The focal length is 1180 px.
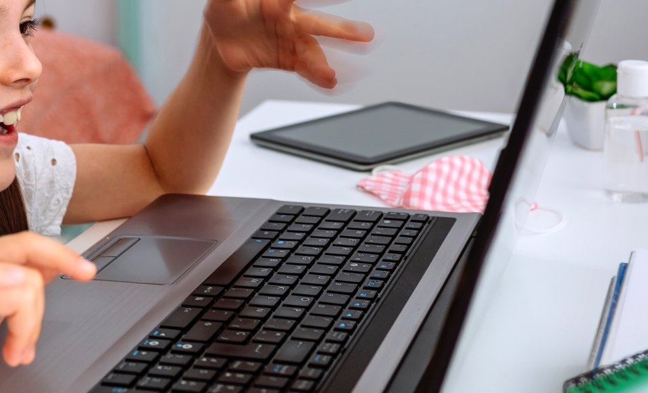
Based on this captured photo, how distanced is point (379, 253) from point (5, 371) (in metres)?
0.31

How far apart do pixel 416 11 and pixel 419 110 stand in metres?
0.60

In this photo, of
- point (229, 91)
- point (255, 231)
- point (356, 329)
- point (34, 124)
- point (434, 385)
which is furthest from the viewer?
point (34, 124)

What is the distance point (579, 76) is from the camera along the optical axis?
49.7 inches

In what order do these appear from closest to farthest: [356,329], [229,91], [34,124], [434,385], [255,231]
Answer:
[434,385] → [356,329] → [255,231] → [229,91] → [34,124]

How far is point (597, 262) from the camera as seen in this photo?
92cm

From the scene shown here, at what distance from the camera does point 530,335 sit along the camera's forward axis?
0.77m

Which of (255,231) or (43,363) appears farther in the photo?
(255,231)

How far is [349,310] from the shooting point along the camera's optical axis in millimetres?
753

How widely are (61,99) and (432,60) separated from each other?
61cm

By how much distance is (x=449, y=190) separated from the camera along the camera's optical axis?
1.12 meters

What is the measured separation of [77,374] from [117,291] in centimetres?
14

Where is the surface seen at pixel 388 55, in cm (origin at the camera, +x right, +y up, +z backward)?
(11, 24, -199)

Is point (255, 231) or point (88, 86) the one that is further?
point (88, 86)

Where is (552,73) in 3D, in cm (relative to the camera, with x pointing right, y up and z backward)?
(10, 5, -52)

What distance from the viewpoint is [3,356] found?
64 centimetres

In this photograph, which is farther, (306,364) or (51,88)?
(51,88)

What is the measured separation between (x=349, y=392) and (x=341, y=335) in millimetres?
88

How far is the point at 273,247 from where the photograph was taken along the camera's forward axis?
89cm

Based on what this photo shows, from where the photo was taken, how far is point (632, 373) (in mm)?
627

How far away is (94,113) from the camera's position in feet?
6.25

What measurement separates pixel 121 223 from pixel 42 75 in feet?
3.13

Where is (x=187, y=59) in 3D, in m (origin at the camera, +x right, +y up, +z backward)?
(-0.24, 0.24, -2.06)
